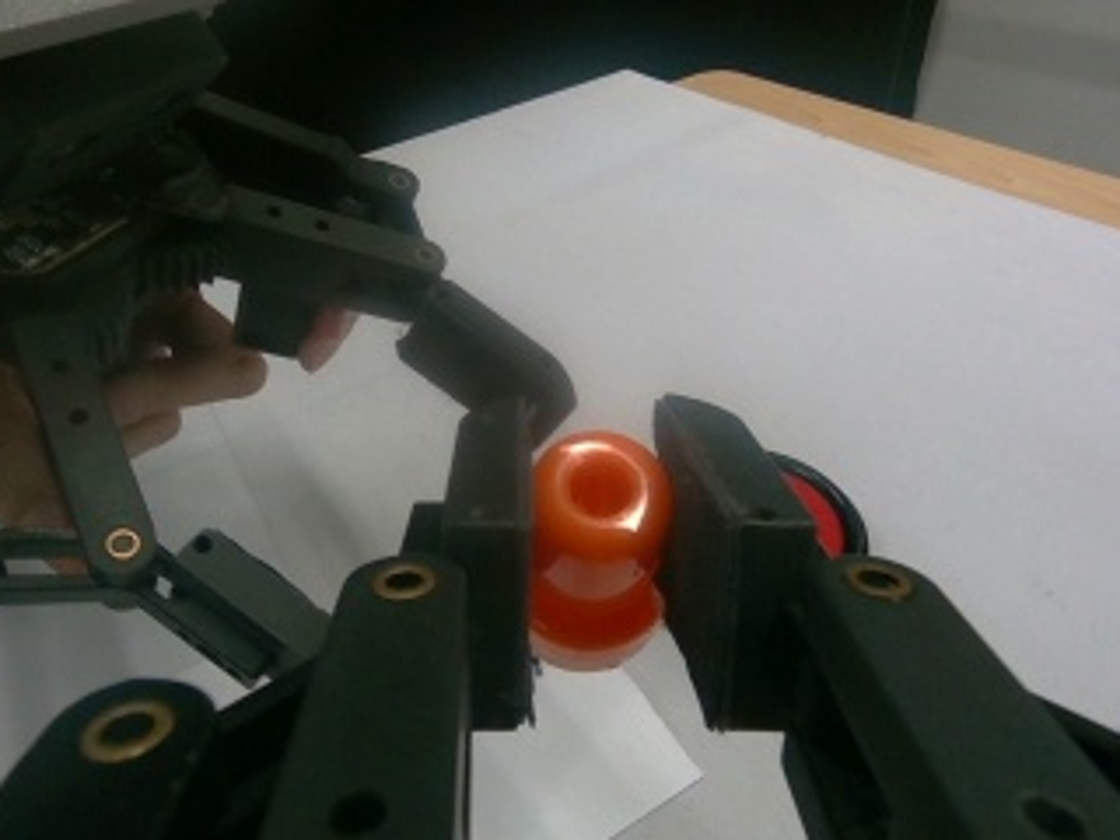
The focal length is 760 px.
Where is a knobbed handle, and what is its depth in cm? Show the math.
Location: (593, 547)
Opposite edges: (596, 667), (604, 432)
Apparent size = √((604 − 596)² + (667 − 432)²) = 235 px
True size ≈ 2.9 cm
Distance from the camera = focal length × true size / apparent size = 760 × 2.9 / 235 = 9.4 cm
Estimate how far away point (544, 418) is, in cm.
16.9
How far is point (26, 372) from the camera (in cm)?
12.3
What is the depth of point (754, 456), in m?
0.087
